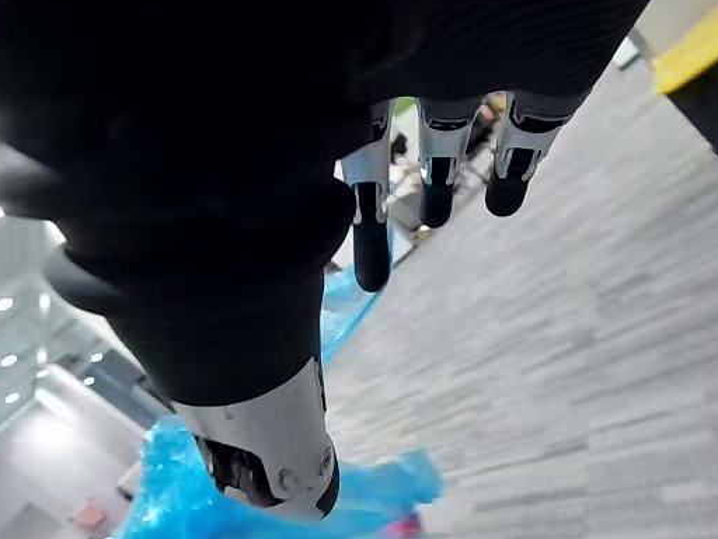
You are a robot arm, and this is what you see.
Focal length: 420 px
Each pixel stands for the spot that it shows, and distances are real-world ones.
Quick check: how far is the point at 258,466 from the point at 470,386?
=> 1483 millimeters.
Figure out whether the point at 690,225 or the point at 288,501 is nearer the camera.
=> The point at 288,501.
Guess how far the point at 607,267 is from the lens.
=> 1294 millimeters.
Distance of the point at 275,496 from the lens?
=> 103 millimeters.
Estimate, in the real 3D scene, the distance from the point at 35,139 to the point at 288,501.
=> 96 millimeters.
